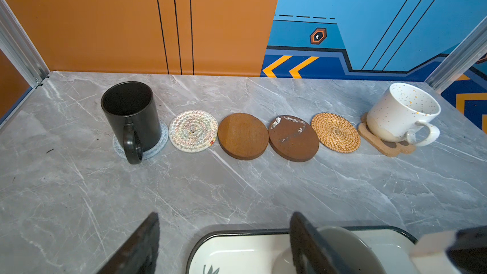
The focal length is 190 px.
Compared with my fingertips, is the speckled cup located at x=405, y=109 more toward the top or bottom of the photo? top
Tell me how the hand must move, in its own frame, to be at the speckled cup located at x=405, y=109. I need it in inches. 13.8in right, 2.7in down, 10.4in forward
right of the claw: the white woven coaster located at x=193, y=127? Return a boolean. false
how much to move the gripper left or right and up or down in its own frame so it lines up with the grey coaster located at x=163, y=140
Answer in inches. 4.8in left, 5.1in down
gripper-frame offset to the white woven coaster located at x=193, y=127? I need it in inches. 2.5in left, 4.7in down, 11.6in forward
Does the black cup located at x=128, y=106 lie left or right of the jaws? left
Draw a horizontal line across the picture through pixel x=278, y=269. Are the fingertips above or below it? above
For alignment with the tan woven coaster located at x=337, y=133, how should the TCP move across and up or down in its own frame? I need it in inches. 10.2in right, 5.7in down
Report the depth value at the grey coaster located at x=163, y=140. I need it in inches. approximately 15.1in
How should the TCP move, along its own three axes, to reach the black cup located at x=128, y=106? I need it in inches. 7.1in left, 2.5in down, 10.7in forward
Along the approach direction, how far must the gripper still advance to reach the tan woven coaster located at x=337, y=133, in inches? approximately 12.0in
